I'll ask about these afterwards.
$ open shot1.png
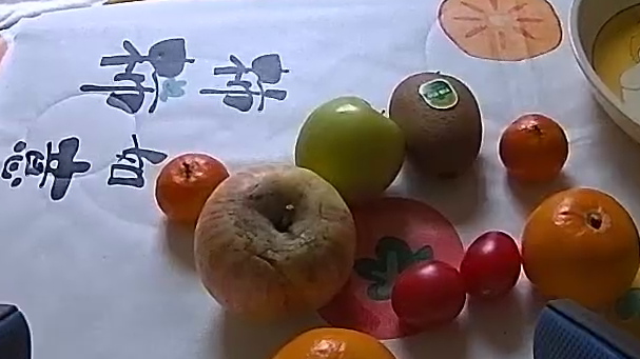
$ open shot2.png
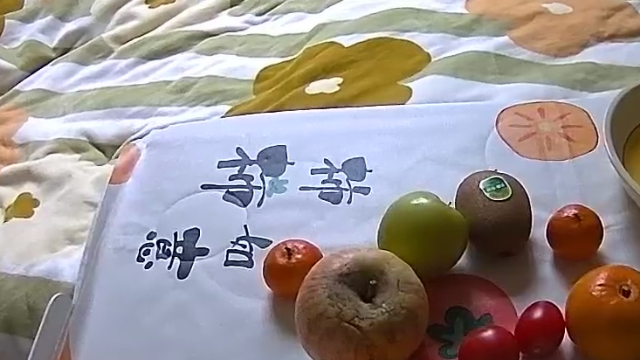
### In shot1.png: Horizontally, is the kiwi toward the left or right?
right

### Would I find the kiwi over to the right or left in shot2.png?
right

